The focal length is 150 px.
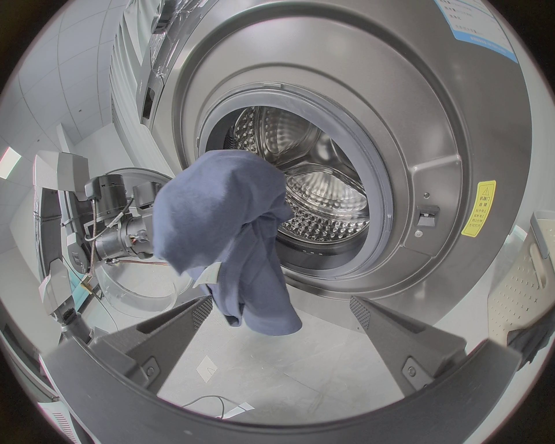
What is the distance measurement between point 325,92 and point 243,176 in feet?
0.324

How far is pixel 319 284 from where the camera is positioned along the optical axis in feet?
0.987

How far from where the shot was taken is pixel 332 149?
0.378 m

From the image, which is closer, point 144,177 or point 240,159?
point 240,159

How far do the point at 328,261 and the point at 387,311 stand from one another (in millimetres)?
214

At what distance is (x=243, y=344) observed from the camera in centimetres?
48.0

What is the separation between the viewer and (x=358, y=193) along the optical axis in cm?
42.9

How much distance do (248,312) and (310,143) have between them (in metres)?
0.455

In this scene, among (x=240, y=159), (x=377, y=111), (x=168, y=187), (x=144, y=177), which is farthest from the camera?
(x=144, y=177)

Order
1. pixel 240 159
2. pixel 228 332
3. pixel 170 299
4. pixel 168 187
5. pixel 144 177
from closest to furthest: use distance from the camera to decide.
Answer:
pixel 168 187, pixel 240 159, pixel 144 177, pixel 170 299, pixel 228 332

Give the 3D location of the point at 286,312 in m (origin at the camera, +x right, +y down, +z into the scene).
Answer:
(0.016, 0.178, 0.267)

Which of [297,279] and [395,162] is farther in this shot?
[297,279]

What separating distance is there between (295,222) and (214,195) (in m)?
0.348

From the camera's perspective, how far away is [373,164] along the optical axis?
0.105 meters

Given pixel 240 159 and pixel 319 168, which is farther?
pixel 319 168

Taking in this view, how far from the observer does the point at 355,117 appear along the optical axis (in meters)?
0.092

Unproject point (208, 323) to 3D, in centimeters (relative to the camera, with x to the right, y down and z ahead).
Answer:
(-34.1, 49.7, 60.2)

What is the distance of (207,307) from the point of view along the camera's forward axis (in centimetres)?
9.0

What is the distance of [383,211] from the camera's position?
12.4 cm

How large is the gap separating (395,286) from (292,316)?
0.201m

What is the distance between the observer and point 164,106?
181 millimetres

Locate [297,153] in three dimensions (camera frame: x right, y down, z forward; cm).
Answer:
(6.1, -22.0, 45.8)
